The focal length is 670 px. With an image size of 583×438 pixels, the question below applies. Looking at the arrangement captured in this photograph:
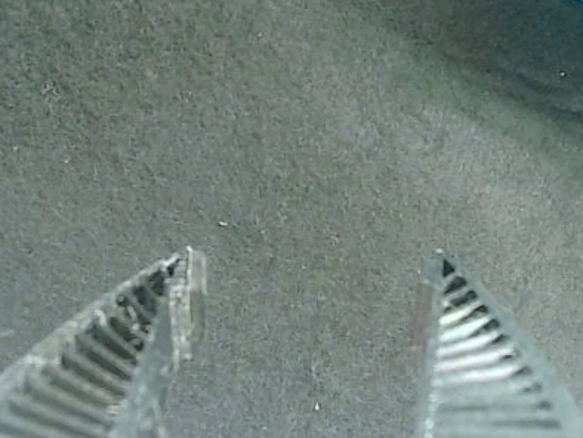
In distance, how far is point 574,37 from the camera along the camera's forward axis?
0.237 metres

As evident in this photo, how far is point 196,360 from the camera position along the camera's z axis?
20.8cm

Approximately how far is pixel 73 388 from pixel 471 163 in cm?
16.7

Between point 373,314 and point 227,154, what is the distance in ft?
0.227

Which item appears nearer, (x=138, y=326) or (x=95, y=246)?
(x=138, y=326)

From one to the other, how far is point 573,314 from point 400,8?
117mm

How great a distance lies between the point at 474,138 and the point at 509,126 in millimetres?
13

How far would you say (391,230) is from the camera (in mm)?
222

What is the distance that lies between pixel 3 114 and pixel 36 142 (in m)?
0.013

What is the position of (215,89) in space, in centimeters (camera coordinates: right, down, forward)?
(-2.4, -4.0, 20.6)

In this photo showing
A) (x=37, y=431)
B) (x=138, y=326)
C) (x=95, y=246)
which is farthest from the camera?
(x=95, y=246)

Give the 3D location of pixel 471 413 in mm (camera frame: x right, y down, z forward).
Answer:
(24, 26, 95)

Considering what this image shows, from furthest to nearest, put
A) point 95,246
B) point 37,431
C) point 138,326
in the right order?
point 95,246, point 138,326, point 37,431

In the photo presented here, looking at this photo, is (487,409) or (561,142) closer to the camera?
(487,409)

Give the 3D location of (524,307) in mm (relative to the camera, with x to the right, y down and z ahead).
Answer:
(76, 28, 234)

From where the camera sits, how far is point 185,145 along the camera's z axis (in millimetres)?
205

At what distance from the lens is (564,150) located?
0.237 m

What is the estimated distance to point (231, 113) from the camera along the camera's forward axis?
0.208m

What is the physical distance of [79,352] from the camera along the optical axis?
10.0 cm

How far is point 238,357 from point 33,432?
12.7 cm

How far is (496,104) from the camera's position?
23.0 cm

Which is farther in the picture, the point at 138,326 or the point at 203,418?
the point at 203,418

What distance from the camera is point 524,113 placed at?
0.233 meters
